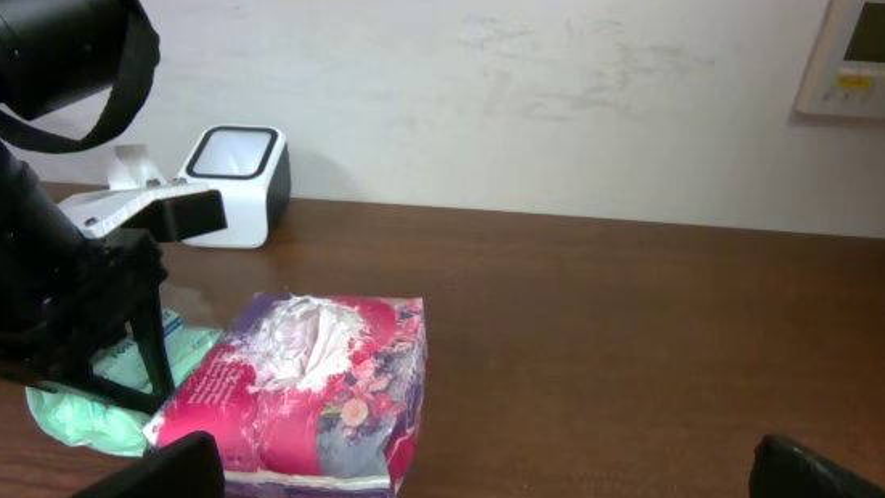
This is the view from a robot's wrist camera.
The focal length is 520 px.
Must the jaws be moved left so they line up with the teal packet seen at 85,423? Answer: Yep
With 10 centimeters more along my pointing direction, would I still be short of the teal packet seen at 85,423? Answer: Yep
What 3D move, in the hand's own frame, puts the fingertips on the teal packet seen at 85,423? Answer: Left by 19.8 centimeters, down by 10.6 centimeters, forward by 13.1 centimeters
